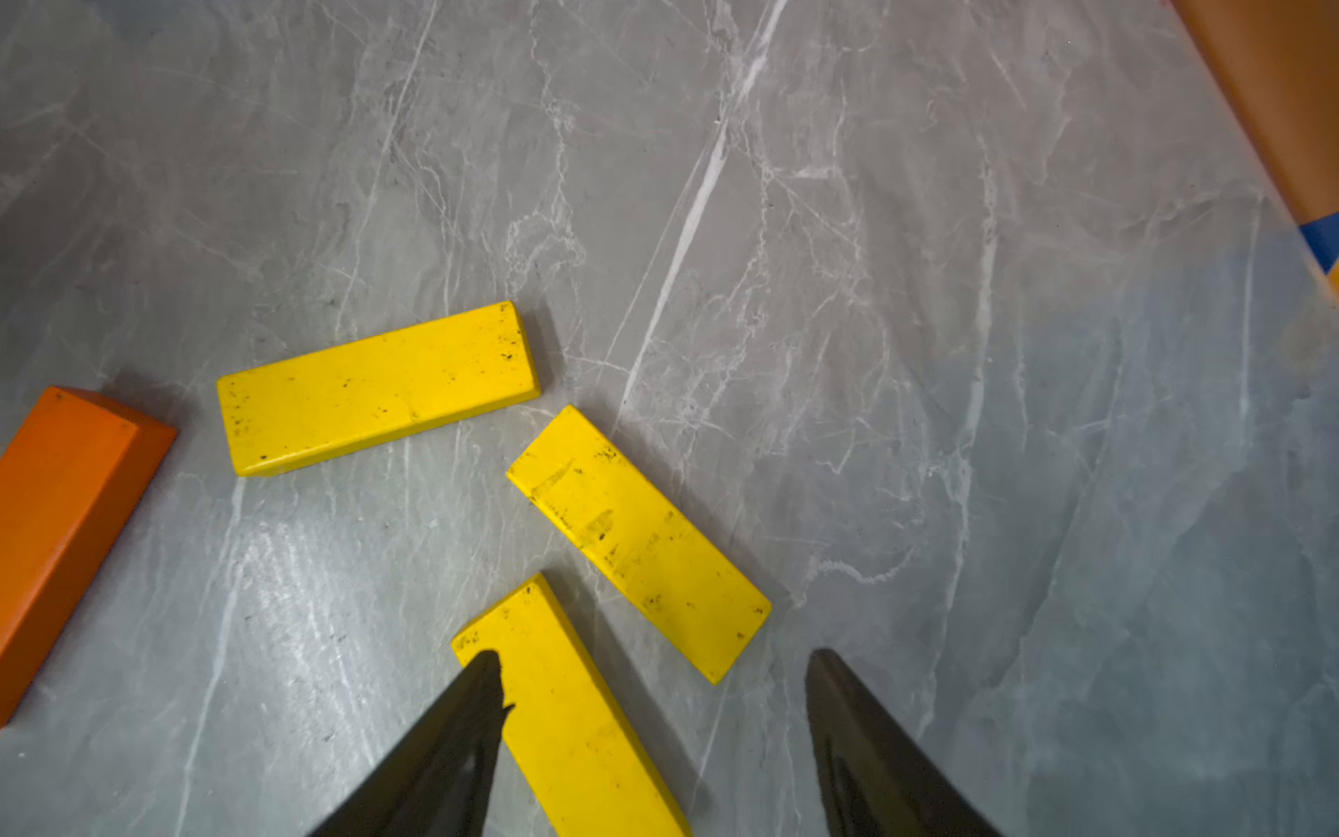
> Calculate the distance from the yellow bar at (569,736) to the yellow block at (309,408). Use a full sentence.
The distance of the yellow bar at (569,736) from the yellow block at (309,408) is about 12.1 centimeters.
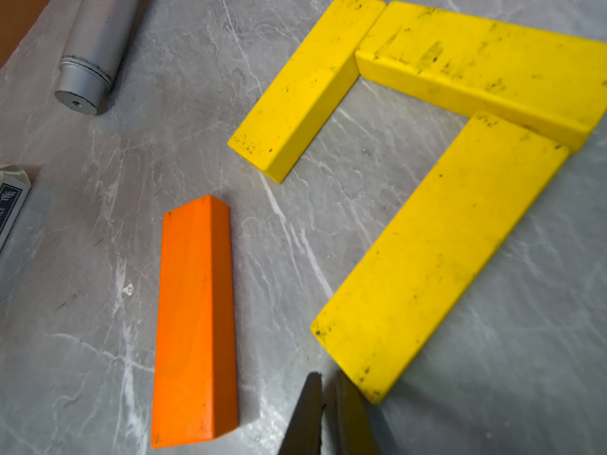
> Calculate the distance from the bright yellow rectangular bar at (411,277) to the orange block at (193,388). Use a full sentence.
The distance of the bright yellow rectangular bar at (411,277) from the orange block at (193,388) is about 8.7 centimeters.
